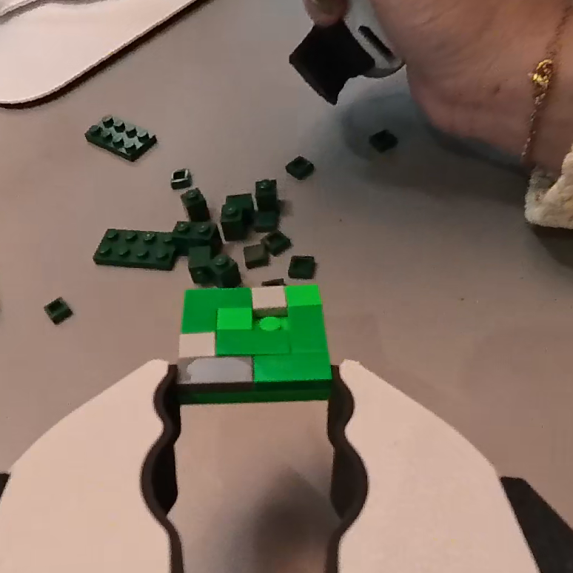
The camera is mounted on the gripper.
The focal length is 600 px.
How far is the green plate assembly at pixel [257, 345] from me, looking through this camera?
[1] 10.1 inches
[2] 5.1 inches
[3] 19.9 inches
[2]
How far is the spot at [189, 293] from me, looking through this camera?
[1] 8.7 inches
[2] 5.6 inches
[2]
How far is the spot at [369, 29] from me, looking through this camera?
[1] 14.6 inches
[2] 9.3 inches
[2]
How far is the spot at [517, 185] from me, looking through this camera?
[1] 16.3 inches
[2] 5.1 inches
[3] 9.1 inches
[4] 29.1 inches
[3]
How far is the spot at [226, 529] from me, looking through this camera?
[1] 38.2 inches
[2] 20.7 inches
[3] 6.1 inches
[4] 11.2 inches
[3]
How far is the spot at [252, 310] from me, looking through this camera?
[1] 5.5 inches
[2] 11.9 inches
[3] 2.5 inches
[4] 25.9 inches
[1]
